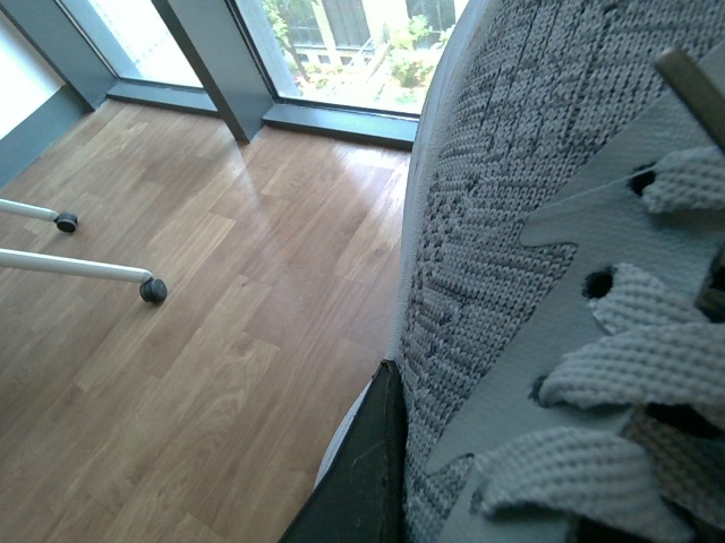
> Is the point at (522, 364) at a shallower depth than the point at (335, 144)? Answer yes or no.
yes
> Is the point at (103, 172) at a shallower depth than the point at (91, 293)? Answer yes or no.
no
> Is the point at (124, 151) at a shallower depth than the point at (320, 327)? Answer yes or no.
no
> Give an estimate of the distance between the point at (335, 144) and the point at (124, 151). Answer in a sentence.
The point at (124, 151) lies at a distance from the point at (335, 144) of about 0.763 m.
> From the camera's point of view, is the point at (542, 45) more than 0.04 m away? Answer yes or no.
yes
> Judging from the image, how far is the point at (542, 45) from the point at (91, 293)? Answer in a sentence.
The actual distance between the point at (542, 45) and the point at (91, 293) is close to 1.226 m.
